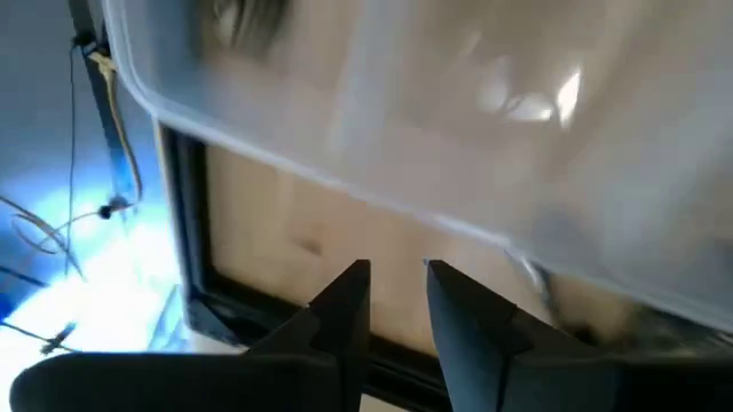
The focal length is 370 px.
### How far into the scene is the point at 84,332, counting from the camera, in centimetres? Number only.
213.3

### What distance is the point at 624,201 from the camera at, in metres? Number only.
0.202

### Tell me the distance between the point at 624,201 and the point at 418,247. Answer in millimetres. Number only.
126

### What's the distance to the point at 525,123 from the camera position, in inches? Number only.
7.5

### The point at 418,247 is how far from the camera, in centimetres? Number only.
26.3

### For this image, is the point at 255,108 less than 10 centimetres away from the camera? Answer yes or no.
No.

